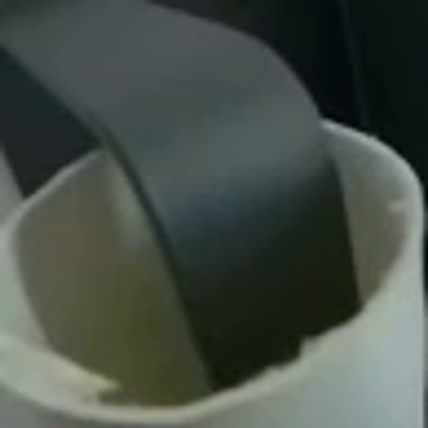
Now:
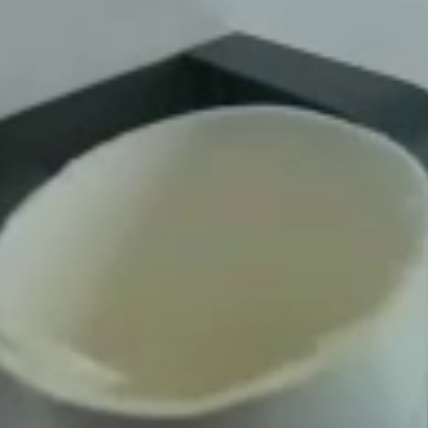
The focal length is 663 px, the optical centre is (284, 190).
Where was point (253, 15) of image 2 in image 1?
out of view
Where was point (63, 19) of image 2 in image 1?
out of view
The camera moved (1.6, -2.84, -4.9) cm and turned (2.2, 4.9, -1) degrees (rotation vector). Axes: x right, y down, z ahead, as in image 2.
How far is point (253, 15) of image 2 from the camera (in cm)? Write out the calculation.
In image 1: out of view, so can't triangulate
Depth by eye ≈ 21.1 cm
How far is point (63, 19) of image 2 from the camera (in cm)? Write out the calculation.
In image 1: out of view, so can't triangulate
Depth by eye ≈ 17.6 cm
